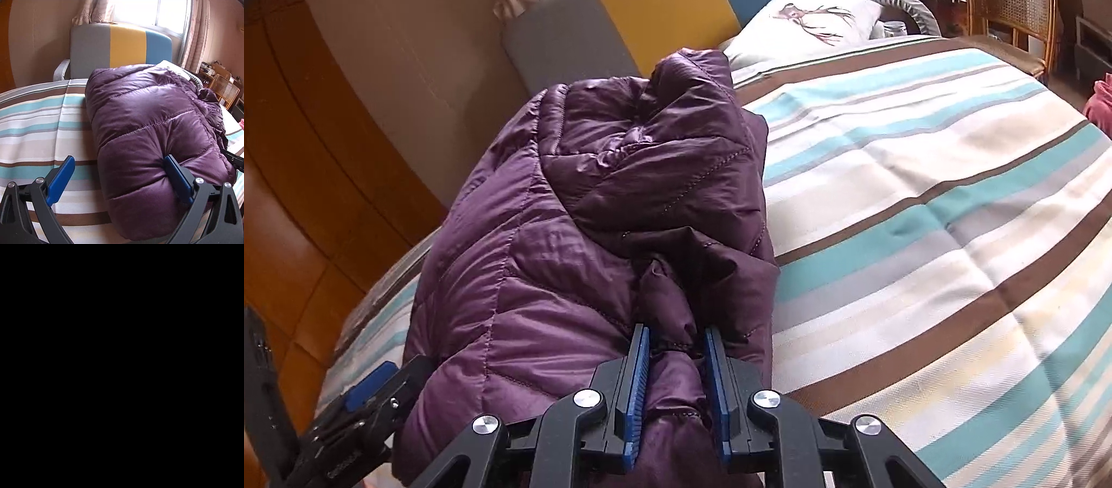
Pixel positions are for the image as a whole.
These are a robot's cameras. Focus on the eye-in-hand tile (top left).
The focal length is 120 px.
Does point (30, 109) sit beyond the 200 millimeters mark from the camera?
Yes.
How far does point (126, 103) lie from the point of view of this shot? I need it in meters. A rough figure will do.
0.15 meters, roughly.
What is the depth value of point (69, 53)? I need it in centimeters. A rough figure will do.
Roughly 84 centimeters.
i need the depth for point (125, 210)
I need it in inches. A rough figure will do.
Estimated at 3 inches.
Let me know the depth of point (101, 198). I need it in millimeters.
126 millimeters, roughly.
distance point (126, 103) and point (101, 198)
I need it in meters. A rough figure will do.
approx 0.13 meters
